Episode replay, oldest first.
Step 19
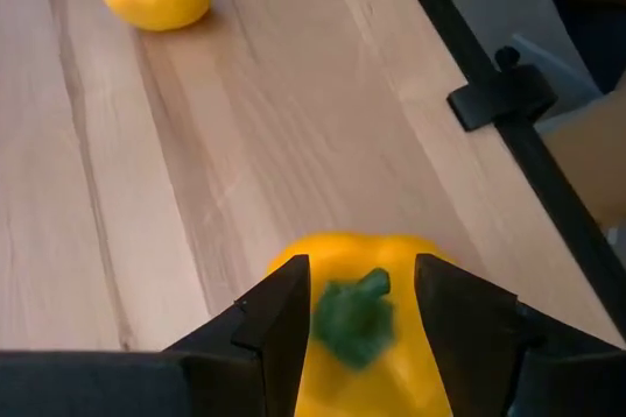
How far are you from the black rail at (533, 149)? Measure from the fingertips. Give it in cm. approx. 15.8 centimetres
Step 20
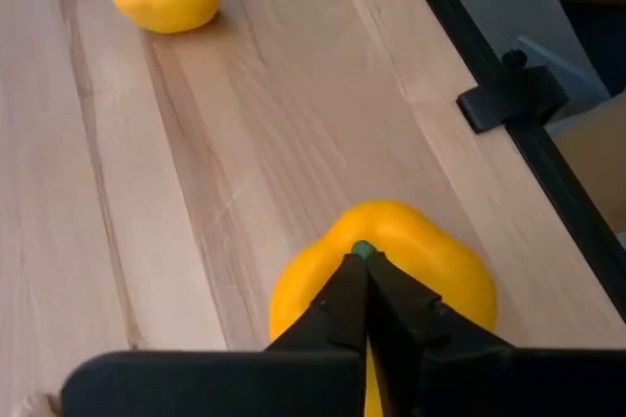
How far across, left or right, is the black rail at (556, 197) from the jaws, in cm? right 11.4 centimetres
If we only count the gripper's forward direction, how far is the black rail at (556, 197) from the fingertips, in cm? approx. 9.7 centimetres
